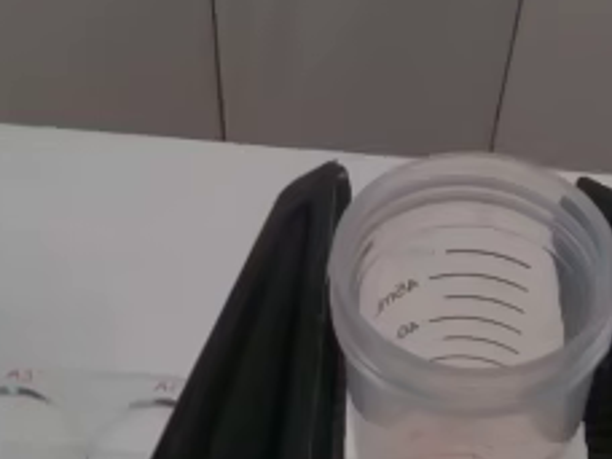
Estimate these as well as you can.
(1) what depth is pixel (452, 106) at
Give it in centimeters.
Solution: around 121.1 cm
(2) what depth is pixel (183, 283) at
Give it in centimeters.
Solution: around 32.1 cm
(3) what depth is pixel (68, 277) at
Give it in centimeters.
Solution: around 32.3 cm
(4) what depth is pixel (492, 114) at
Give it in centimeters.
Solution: around 121.0 cm
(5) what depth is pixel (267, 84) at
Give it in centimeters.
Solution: around 122.6 cm
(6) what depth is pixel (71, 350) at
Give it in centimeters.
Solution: around 30.0 cm
